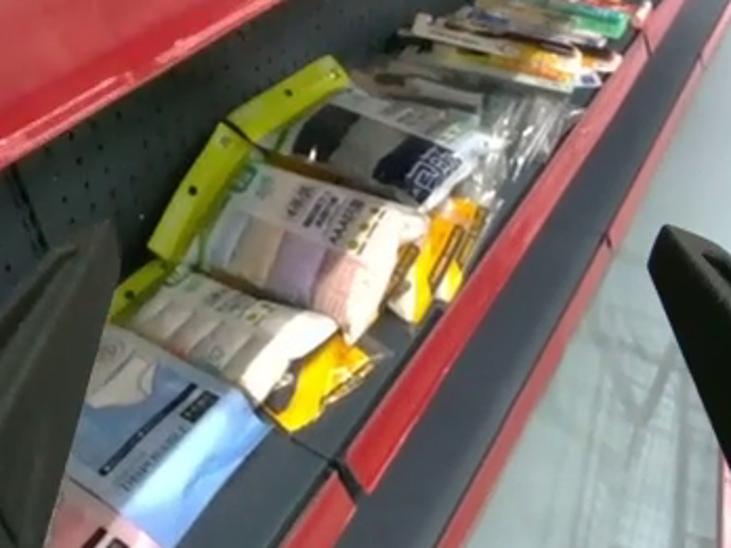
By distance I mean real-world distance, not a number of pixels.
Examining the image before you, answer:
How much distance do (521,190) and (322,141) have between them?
0.772 feet

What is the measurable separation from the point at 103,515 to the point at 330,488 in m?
0.163

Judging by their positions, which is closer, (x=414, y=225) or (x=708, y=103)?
(x=414, y=225)

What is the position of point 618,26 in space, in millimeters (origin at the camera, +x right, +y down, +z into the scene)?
(375, -367, 1046)

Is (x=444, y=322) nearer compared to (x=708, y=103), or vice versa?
(x=444, y=322)

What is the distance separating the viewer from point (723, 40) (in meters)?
2.064

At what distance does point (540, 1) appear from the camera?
1.085 metres

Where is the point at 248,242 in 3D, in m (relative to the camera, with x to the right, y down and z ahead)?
(-0.106, -0.028, 0.631)

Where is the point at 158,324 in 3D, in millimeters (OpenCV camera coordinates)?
(-173, 43, 576)

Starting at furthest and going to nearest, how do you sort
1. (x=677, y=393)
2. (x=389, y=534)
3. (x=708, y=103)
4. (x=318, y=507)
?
1. (x=708, y=103)
2. (x=677, y=393)
3. (x=389, y=534)
4. (x=318, y=507)

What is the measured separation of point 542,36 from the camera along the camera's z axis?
1.047m

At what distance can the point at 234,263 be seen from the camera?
0.632m

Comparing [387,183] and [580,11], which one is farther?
[580,11]

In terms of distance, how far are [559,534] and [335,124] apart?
70.4cm

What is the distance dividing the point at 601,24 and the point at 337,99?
549mm

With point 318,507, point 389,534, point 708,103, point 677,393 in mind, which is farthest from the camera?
point 708,103

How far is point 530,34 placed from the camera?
104.9 centimetres

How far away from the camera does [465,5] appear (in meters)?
1.146

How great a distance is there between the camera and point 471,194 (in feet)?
2.154

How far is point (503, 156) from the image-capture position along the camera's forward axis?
2.290 feet

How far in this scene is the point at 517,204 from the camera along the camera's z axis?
29.77 inches

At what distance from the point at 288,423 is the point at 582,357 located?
0.829 m

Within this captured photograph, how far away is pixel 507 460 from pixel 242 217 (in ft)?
1.943
